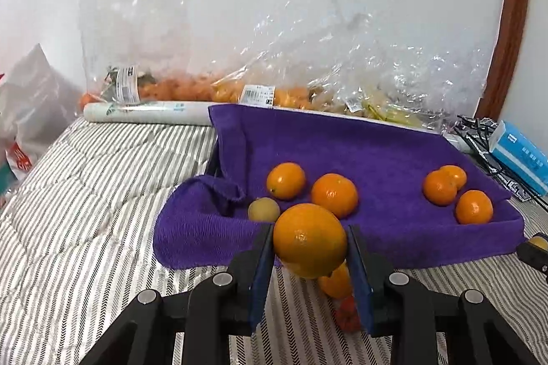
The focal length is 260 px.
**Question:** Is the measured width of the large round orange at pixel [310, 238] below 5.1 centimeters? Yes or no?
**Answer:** Yes

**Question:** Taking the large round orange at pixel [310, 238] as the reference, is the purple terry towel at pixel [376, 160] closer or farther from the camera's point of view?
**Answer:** Farther

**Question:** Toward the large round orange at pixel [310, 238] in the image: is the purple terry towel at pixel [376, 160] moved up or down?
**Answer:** Down

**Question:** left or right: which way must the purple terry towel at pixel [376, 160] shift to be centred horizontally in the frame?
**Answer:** Left

